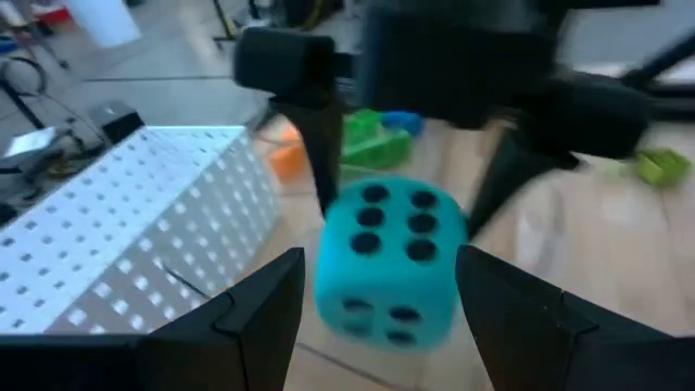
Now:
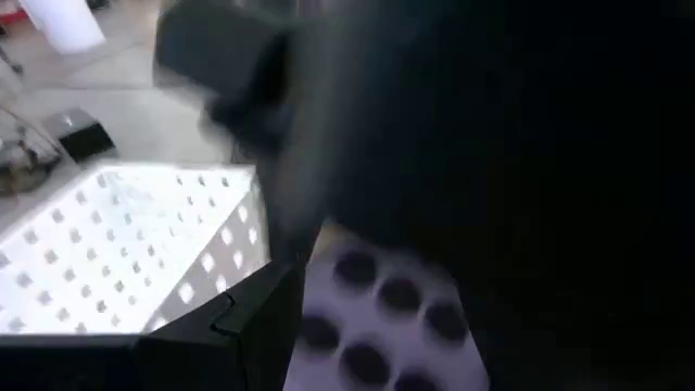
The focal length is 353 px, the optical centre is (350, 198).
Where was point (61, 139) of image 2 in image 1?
[103, 127]
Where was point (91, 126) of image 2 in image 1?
[129, 115]
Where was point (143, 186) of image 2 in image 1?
[171, 140]
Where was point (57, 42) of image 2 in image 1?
[97, 39]
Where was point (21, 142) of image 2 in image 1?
[70, 131]
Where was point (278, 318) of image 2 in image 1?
on the gripper
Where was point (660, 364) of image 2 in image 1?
on the gripper
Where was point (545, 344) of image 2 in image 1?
on the gripper
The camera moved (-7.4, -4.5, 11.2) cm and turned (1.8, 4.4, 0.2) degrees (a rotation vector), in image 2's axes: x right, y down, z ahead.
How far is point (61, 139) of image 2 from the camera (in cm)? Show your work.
Same point in image 1: (103, 127)
Lens distortion: small
With the camera's turn undone = (103, 127) rotated by (-1.8, -4.4, -0.2) degrees = (62, 136)
Shift in y = 136 - 139 = -3 px, too small to triangulate
Depth by eye ~ 255.9 cm
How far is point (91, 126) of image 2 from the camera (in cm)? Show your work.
Same point in image 1: (129, 115)
Lens distortion: small
With the camera's turn undone = (129, 115) rotated by (-1.8, -4.4, -0.2) degrees = (91, 123)
Shift in y = 123 - 126 = -3 px, too small to triangulate
Depth by eye ~ 264.4 cm
